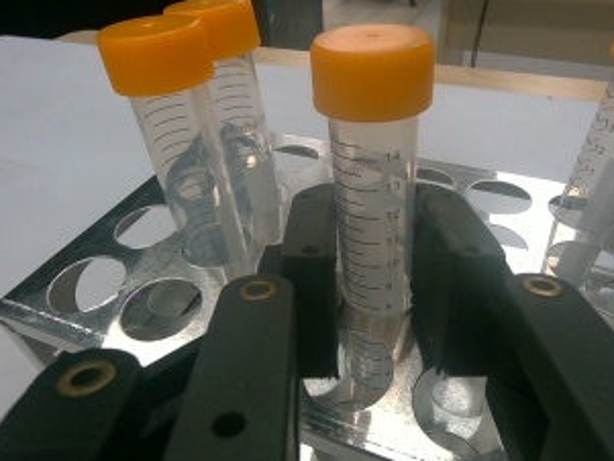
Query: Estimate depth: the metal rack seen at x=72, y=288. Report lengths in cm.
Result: 11.9 centimeters.
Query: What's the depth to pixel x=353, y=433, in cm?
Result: 8.6 centimeters.
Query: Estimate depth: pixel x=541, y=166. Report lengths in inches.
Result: 10.6 inches.
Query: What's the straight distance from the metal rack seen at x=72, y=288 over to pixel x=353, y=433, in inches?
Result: 3.2 inches.
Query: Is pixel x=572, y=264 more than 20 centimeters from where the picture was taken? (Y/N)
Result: N.
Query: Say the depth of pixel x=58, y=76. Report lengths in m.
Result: 0.438 meters.
